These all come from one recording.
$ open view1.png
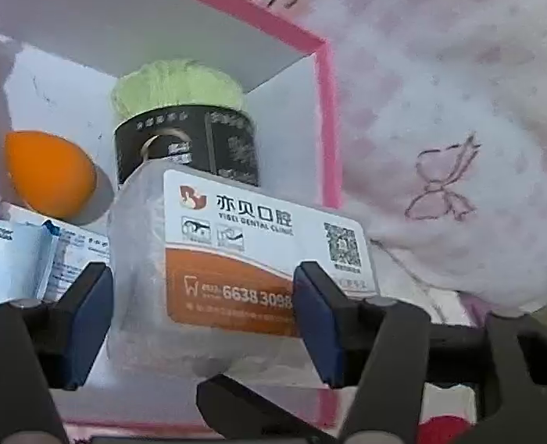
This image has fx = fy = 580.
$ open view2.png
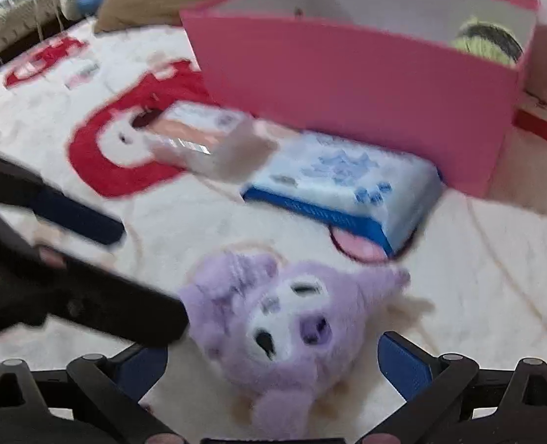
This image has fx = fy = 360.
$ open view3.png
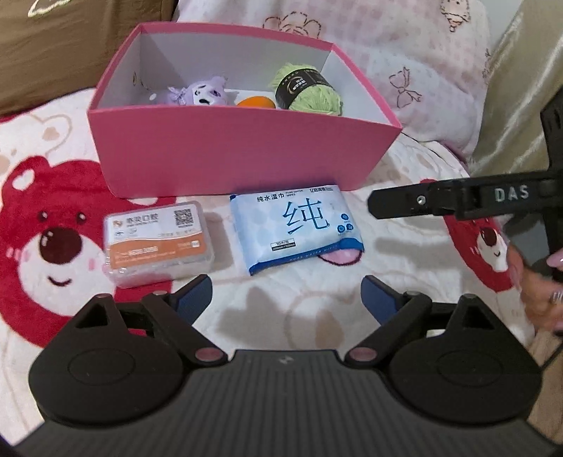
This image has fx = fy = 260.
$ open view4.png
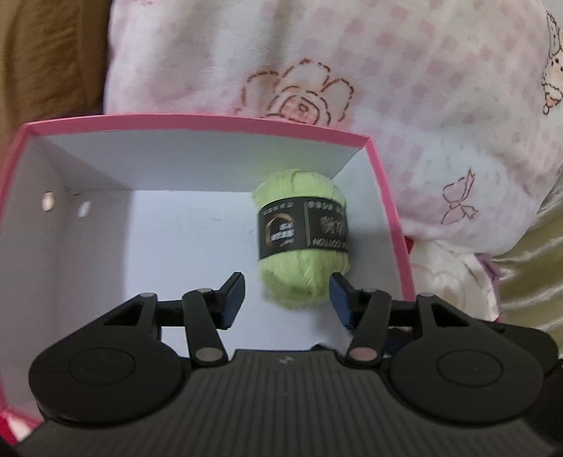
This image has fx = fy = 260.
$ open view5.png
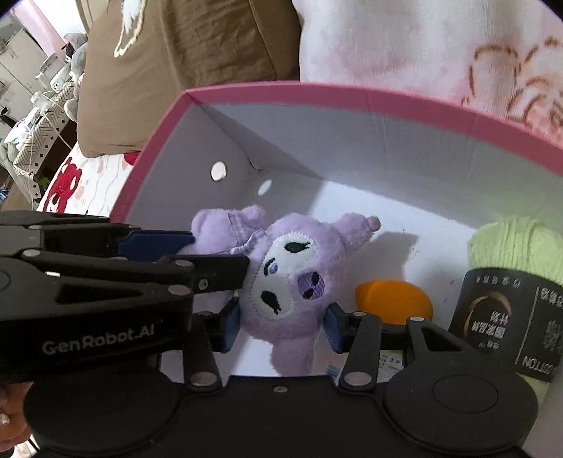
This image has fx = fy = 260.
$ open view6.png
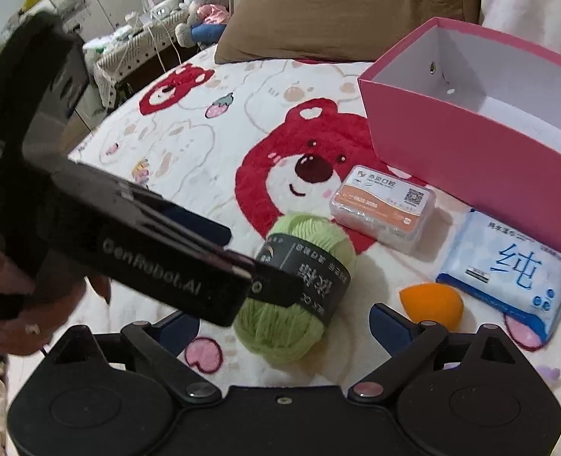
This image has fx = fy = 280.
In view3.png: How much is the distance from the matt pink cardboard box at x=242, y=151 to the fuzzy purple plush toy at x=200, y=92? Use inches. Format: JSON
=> {"estimate_in": 5.2}
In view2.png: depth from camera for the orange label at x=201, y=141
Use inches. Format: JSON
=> {"estimate_in": 11.2}
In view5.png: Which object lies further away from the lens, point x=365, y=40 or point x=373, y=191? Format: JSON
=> {"estimate": "point x=373, y=191"}
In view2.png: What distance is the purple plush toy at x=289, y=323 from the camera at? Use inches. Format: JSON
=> {"estimate_in": 6.1}
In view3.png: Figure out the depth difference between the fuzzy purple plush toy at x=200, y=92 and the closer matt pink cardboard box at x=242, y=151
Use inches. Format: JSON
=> {"estimate_in": 2.6}
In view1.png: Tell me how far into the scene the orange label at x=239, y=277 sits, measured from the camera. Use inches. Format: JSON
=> {"estimate_in": 6.1}
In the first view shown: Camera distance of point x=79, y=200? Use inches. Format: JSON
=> {"estimate_in": 10.9}
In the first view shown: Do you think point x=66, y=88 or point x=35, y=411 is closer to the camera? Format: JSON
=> {"estimate": "point x=35, y=411"}
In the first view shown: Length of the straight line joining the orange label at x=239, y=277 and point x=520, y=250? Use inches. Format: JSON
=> {"estimate_in": 14.1}
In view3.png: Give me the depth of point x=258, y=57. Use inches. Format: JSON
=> {"estimate_in": 12.7}
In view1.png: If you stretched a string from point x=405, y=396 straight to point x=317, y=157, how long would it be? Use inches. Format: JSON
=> {"estimate_in": 9.0}
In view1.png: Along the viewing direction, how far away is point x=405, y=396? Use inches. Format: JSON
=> {"estimate_in": 3.0}
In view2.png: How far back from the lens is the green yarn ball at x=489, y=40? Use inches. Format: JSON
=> {"estimate_in": 9.5}
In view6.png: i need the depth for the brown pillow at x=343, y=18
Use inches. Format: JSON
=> {"estimate_in": 15.2}
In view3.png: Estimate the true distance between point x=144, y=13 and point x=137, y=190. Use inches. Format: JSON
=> {"estimate_in": 10.9}
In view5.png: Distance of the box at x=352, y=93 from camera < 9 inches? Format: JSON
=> {"estimate": true}
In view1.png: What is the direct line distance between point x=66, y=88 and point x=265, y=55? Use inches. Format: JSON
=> {"estimate_in": 4.5}
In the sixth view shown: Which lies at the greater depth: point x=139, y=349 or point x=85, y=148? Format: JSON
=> {"estimate": "point x=85, y=148"}
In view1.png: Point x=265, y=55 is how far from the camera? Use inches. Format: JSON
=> {"estimate_in": 12.4}
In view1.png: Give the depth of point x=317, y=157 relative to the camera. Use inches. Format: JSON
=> {"estimate_in": 11.7}
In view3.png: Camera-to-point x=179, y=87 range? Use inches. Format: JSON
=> {"estimate_in": 13.0}
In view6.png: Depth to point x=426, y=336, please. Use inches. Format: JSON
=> {"estimate_in": 3.0}
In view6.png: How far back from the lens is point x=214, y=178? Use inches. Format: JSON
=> {"estimate_in": 14.8}
